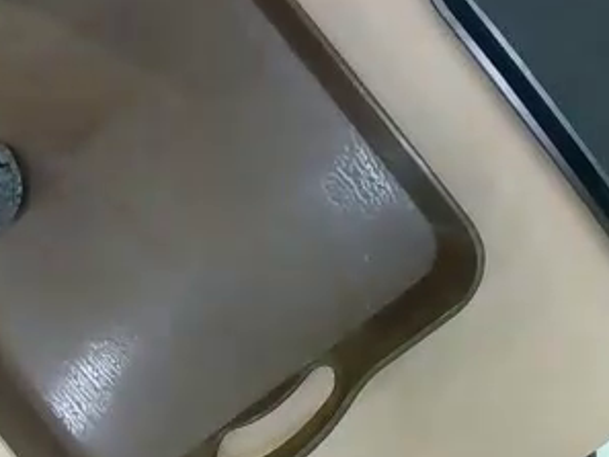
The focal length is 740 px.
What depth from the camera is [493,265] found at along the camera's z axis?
35.1cm

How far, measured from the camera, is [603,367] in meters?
0.347

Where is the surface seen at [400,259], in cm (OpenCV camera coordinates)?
(4.7, 1.5, 35.9)

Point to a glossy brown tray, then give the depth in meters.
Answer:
(216, 218), 0.376 meters

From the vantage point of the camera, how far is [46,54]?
15.07 inches

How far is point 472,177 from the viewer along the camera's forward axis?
13.62 inches

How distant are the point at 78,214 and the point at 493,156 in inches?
8.63

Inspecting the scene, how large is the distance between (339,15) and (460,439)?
223mm

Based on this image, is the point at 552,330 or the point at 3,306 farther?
the point at 3,306

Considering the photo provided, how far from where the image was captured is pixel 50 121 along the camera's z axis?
38.8 centimetres

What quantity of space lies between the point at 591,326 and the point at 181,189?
0.218 m

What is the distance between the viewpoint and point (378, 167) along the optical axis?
35.4 cm

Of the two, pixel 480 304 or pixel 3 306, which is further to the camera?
pixel 3 306

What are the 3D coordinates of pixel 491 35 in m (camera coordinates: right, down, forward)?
(0.086, -0.091, 0.332)

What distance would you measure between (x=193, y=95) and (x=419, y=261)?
13.9 cm

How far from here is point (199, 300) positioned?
1.265 feet

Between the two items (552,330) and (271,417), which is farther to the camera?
(271,417)

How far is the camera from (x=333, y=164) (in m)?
0.359
